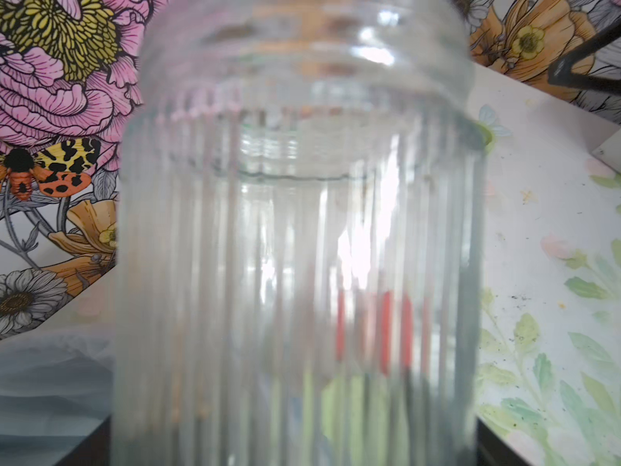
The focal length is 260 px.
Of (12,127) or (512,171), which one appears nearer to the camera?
(12,127)

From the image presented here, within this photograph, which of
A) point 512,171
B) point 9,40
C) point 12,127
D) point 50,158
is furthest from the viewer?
point 512,171

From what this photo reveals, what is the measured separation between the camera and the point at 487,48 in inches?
25.78

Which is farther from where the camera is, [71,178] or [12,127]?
[71,178]

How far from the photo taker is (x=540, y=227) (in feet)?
1.474

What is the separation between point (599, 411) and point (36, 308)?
0.786 metres

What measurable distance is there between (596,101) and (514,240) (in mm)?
382

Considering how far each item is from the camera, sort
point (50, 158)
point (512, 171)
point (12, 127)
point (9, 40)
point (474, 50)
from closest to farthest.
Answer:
point (9, 40) < point (12, 127) < point (50, 158) < point (512, 171) < point (474, 50)

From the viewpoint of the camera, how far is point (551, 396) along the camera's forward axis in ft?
1.156

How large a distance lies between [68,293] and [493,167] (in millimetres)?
778

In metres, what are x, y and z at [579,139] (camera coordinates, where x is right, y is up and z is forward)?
(0.505, 0.166, 0.522)

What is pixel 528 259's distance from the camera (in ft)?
1.402

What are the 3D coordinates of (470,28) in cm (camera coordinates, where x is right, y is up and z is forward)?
(39.0, 46.9, 65.1)

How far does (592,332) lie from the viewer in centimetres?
38.2

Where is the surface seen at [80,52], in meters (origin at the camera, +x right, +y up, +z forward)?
(-0.246, 0.181, 0.258)

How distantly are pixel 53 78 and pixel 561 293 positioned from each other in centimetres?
69.3

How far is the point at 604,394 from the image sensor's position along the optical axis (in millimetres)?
352

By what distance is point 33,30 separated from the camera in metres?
0.225

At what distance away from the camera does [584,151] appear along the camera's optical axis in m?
0.509

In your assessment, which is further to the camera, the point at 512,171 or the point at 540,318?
the point at 512,171

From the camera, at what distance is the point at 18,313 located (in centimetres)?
37.1

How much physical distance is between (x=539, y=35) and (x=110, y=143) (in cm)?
84.1

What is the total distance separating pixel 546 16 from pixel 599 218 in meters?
0.403
